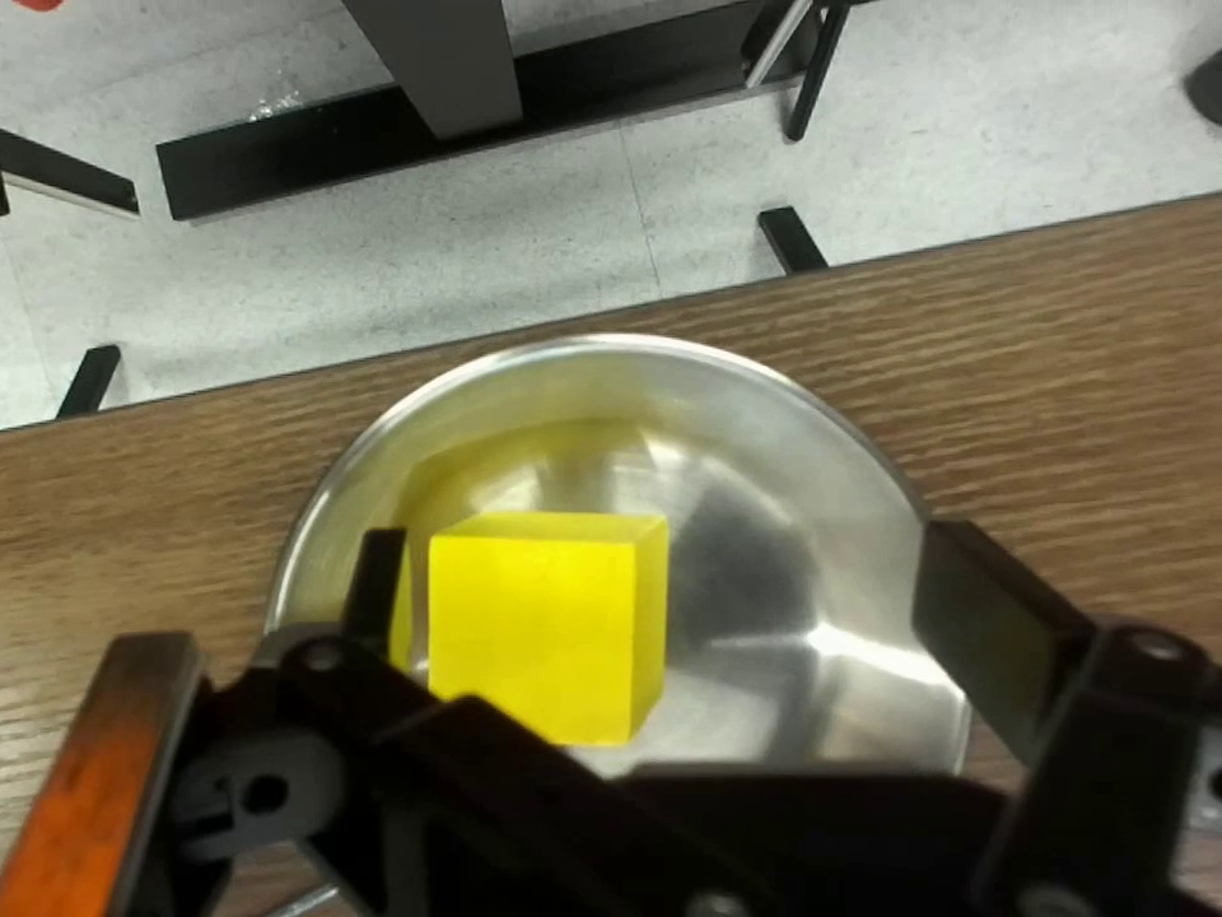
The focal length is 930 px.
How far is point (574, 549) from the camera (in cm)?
17.4
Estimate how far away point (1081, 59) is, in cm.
84.4
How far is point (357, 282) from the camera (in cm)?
90.5
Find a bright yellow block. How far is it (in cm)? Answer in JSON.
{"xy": [547, 581], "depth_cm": 17.5}
